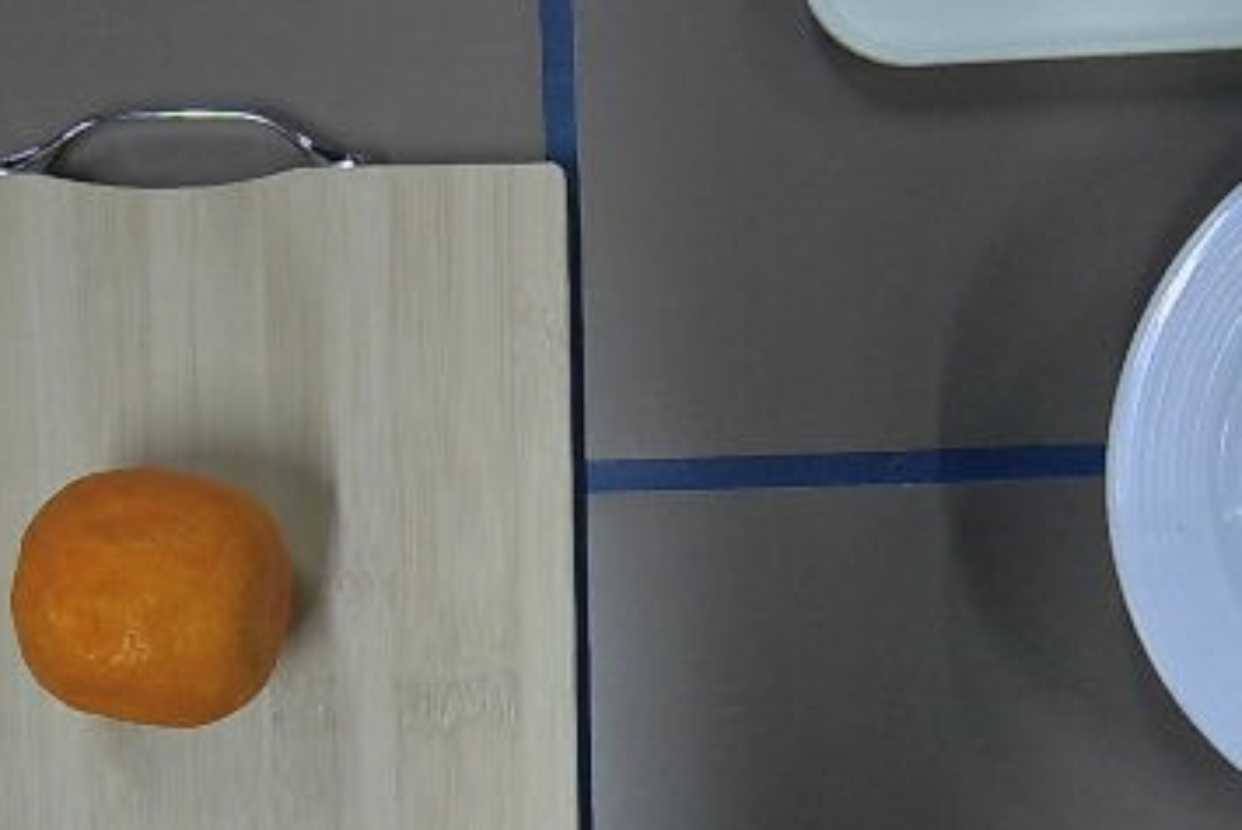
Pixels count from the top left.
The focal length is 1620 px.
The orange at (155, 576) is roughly 7.5 cm across.
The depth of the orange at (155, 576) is 42.9 cm.
